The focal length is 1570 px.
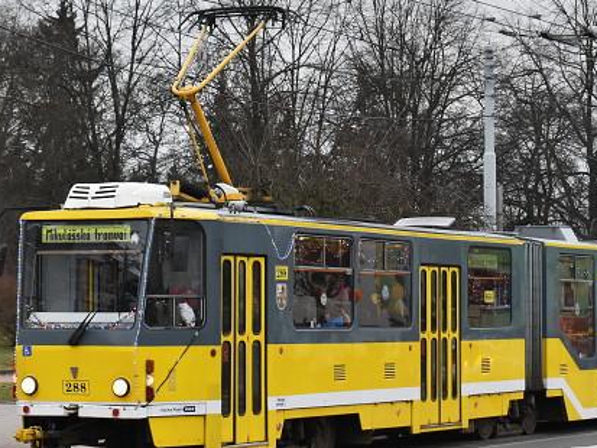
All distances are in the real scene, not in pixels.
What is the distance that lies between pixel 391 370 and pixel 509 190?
35603 millimetres

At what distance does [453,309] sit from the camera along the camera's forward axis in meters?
21.7

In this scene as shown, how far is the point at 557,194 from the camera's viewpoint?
57.8 m

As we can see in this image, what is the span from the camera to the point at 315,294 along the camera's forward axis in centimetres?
1894

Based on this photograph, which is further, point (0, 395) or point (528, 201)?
point (528, 201)

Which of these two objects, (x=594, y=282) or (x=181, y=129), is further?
(x=181, y=129)

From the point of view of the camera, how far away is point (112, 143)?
173 feet

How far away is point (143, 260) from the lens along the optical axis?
16928mm

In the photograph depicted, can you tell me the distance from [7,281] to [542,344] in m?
22.2

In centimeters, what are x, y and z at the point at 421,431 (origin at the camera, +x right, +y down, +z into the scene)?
(164, 277, 2096)

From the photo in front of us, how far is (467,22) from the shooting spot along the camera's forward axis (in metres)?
52.6

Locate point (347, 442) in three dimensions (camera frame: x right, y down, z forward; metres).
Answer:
(0.66, 2.93, 21.04)

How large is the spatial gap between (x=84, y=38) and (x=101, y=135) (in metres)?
3.36

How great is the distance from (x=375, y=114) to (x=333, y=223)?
30.9m

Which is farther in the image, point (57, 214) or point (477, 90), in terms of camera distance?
point (477, 90)

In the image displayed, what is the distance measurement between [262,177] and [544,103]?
902 inches

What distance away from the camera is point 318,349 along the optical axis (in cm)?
1883

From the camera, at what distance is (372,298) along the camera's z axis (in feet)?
65.5

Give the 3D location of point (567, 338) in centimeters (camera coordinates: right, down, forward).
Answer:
(425, 182, 2480)

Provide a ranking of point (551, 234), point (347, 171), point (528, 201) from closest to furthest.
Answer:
point (551, 234) < point (347, 171) < point (528, 201)

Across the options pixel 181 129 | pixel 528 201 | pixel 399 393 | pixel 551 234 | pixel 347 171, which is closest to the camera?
pixel 399 393

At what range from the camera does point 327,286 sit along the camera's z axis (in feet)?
62.9

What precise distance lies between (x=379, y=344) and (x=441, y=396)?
6.03 feet
